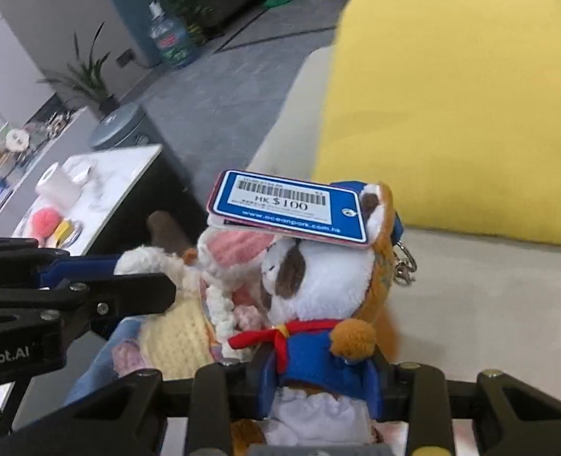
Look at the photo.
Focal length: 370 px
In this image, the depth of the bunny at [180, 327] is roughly 16.2 cm.
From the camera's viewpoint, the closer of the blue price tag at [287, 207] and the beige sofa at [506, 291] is the blue price tag.
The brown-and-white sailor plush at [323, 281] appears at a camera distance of 12.3 cm.
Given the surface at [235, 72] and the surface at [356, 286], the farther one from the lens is the surface at [235, 72].
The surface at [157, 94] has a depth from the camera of 231.1 cm.
